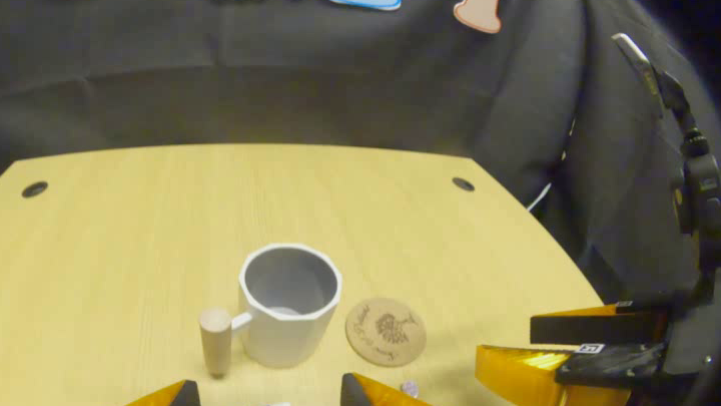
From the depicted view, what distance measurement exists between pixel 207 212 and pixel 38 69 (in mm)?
591

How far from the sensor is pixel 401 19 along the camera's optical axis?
61.8cm

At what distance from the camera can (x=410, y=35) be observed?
2.124 ft

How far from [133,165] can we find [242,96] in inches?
11.15

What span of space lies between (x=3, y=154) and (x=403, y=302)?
37.99 inches

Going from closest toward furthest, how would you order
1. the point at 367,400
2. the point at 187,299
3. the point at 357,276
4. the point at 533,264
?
the point at 367,400 < the point at 187,299 < the point at 357,276 < the point at 533,264

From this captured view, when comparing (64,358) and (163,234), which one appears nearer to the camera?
(64,358)

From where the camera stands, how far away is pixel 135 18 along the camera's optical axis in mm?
431

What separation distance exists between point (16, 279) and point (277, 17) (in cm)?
68.2

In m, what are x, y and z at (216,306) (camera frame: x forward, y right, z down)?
(0.278, -0.139, 0.116)

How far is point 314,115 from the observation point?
0.70 meters

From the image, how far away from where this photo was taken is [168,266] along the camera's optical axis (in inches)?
12.02

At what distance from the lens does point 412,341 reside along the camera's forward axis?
304 mm

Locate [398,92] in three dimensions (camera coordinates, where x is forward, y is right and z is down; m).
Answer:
(0.729, 0.104, -0.296)

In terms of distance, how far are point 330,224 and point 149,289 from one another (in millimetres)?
263

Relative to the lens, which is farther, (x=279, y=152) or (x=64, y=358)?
(x=279, y=152)

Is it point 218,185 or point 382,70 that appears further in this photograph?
point 382,70

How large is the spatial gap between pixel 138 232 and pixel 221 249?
121mm

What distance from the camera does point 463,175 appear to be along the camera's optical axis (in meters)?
0.76

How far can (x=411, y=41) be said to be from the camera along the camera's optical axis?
65.9 cm

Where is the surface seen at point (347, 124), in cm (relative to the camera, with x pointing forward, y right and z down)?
(74.2, -2.1, -20.9)

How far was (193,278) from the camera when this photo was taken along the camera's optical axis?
0.30 metres

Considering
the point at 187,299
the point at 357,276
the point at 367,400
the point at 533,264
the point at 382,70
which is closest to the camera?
the point at 367,400
